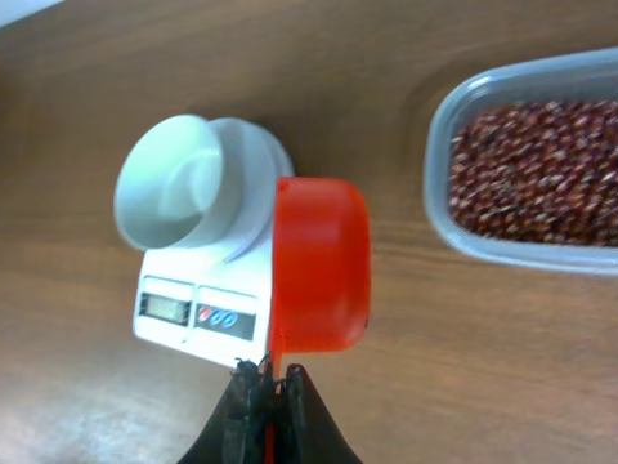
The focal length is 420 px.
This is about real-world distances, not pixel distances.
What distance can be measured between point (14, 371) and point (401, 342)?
490 mm

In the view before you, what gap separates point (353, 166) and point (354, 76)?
9.1cm

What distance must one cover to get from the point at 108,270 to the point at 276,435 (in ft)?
1.53

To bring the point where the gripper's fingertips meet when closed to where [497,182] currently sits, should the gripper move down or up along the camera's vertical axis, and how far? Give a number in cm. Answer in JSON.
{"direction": "up", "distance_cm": 6.5}

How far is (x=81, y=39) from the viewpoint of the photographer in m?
0.64

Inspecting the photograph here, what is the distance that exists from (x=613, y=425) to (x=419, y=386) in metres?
0.11

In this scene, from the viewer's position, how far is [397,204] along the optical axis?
0.34 meters

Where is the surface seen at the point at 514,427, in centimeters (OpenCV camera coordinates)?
(13.0, 12.4, 27.4)

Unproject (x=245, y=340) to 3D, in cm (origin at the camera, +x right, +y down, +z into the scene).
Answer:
(-5.5, 9.3, 35.3)

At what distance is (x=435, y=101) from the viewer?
0.35 metres

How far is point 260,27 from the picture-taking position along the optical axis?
0.46 metres

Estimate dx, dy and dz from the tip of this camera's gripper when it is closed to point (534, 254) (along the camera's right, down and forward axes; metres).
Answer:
(0.125, -0.023, 0.132)

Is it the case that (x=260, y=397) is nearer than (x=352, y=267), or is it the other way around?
(x=260, y=397)

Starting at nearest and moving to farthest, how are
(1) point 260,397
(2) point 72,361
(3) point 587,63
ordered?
(1) point 260,397 → (3) point 587,63 → (2) point 72,361

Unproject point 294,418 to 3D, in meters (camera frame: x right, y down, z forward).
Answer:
(-0.002, 0.030, 0.067)

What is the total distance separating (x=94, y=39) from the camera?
24.30 inches

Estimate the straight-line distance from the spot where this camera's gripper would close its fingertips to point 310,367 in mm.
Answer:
259

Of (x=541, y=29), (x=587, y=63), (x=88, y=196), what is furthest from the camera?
(x=88, y=196)

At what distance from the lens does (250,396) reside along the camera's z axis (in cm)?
7.4

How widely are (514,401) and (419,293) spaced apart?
91mm

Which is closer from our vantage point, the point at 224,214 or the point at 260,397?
the point at 260,397

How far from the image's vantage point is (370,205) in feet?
1.16

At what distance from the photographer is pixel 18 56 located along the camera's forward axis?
2.371 feet

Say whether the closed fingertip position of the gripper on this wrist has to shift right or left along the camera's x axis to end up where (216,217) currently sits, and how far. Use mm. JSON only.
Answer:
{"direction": "left", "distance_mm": 67}

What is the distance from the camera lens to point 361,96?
385 millimetres

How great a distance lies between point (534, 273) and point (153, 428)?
0.35 metres

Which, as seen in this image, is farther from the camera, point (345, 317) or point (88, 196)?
point (88, 196)
